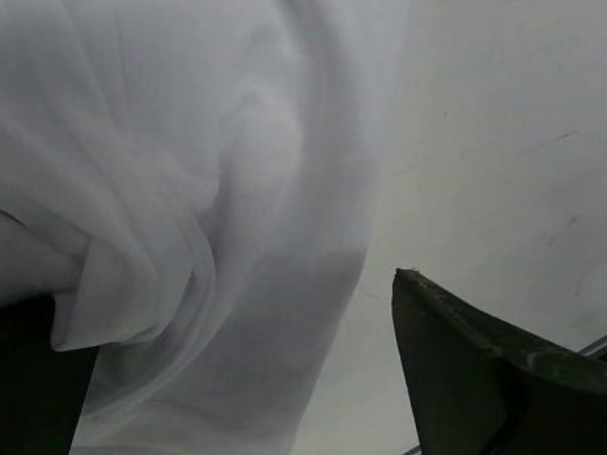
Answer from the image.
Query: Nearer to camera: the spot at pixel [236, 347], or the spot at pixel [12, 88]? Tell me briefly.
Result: Going with the spot at pixel [12, 88].
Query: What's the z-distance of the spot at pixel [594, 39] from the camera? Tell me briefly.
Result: Somewhere near 21.8 centimeters.
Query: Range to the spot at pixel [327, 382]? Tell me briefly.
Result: Maybe 22.1 centimeters.
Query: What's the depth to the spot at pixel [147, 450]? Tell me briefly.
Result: Roughly 18.2 centimeters.
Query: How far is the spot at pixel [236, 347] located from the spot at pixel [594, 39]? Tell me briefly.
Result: Around 19.0 centimeters.
